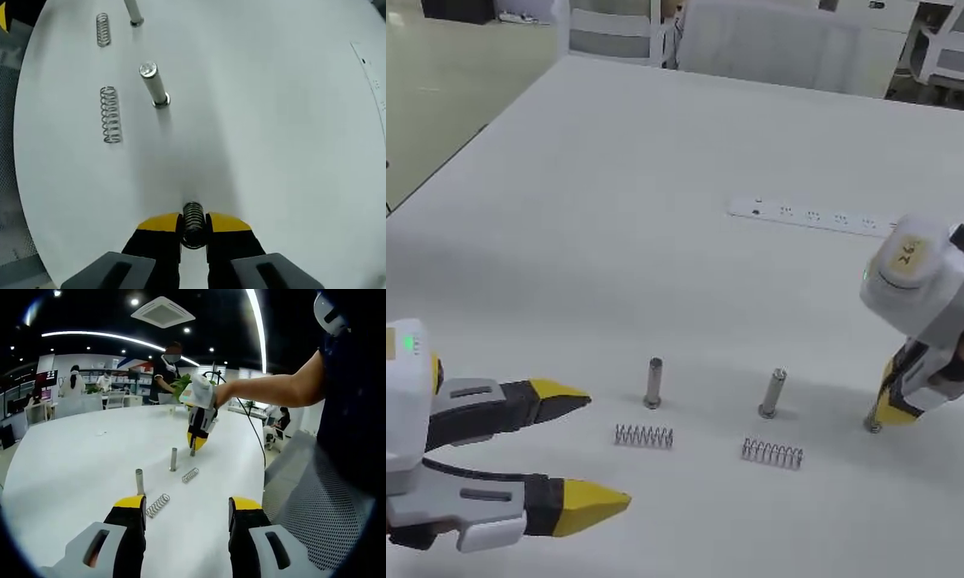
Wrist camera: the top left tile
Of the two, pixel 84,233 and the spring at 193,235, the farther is pixel 84,233.
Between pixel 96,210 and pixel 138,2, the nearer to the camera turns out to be pixel 96,210.
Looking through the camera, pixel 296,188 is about 0.148 m away.
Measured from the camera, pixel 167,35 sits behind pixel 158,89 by 0.043 m.
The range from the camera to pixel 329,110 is 0.161 m.
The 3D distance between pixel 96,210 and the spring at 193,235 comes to 0.099 m.
